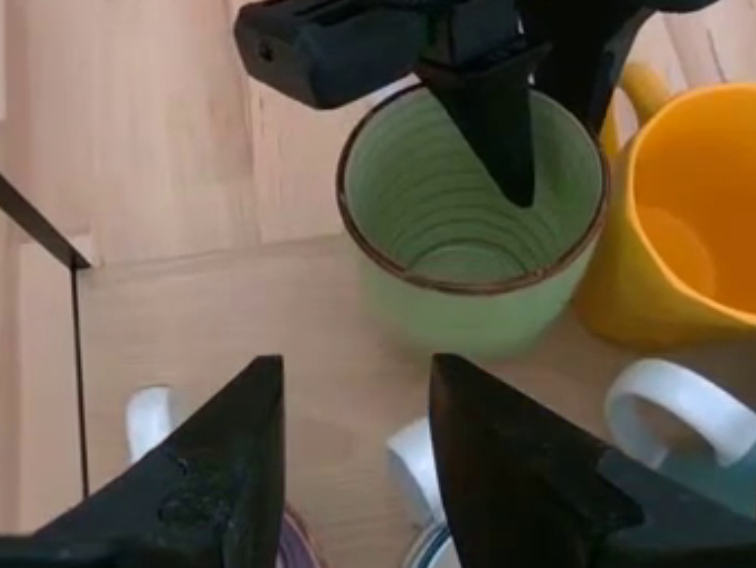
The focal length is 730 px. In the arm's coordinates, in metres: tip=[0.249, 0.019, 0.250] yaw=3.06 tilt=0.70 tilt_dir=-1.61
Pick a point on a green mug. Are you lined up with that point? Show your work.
Green mug: pixel (470, 220)
Where the gripper would land if it went straight down: (338, 470)
Offset right in the image: about 0.056 m
Offset up in the image: about 0.098 m
Image right, in the arm's axes = (cos(yaw), sin(yaw)) = (cos(3.06), sin(3.06)) = (-0.997, 0.082)
Image up, in the arm's axes = (-sin(yaw), cos(yaw)) = (-0.082, -0.997)
Move = offset right * image right + offset up * image up = 0.056 * (-0.997, 0.082) + 0.098 * (-0.082, -0.997) = (-0.064, -0.093) m
Target = tip + move = (0.249, 0.019) + (-0.064, -0.093) = (0.185, -0.074) m
Distance to move = sqrt((-0.064)^2 + (-0.093)^2) = 0.113 m
Lined up (within 0.02 m)? 0.113 >= 0.02, so no
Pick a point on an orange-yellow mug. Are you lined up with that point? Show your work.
Orange-yellow mug: pixel (739, 209)
Where the gripper would land if it went straight down: (338, 470)
Offset right in the image: about 0.174 m
Offset up in the image: about 0.106 m
Image right, in the arm's axes = (cos(yaw), sin(yaw)) = (cos(3.06), sin(3.06)) = (-0.997, 0.082)
Image up, in the arm's axes = (-sin(yaw), cos(yaw)) = (-0.082, -0.997)
Move = offset right * image right + offset up * image up = 0.174 * (-0.997, 0.082) + 0.106 * (-0.082, -0.997) = (-0.182, -0.091) m
Target = tip + move = (0.249, 0.019) + (-0.182, -0.091) = (0.067, -0.072) m
Distance to move = sqrt((-0.182)^2 + (-0.091)^2) = 0.203 m
Lined up (within 0.02 m)? 0.203 >= 0.02, so no
